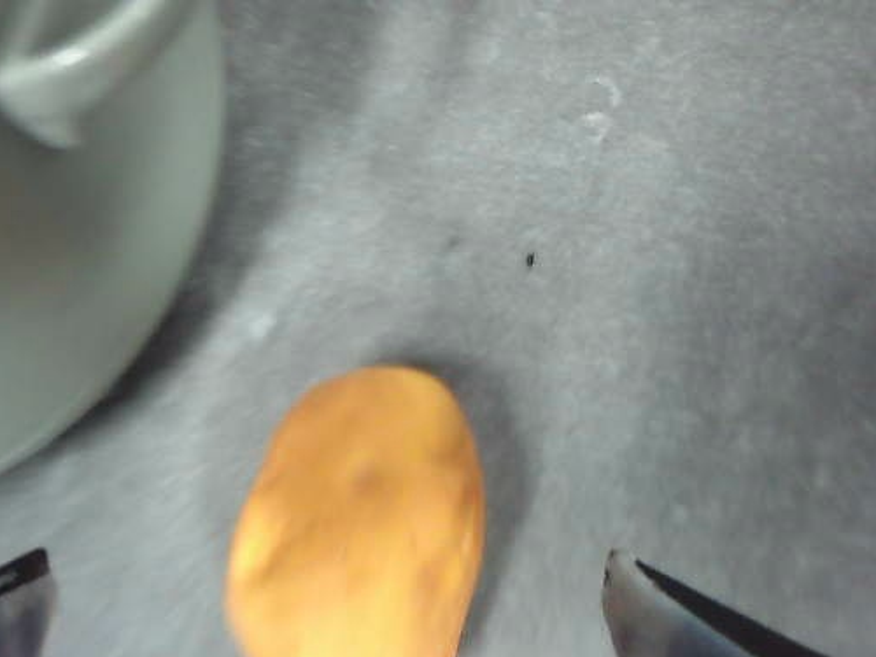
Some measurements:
In this photo, the way the pot handle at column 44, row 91 must go, left or right, to reach the potato is right.
Vertical direction in the photo, the pot handle to the potato: down.
